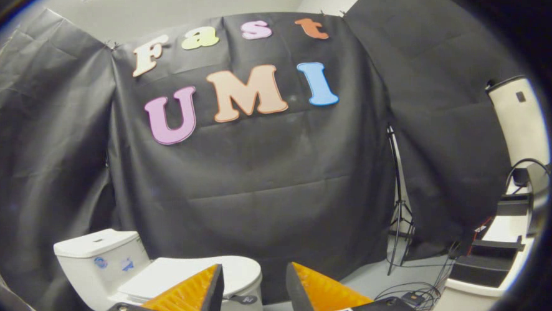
Prompt: What's the range from the camera to the light stand tripod?
Response: 92.5 cm

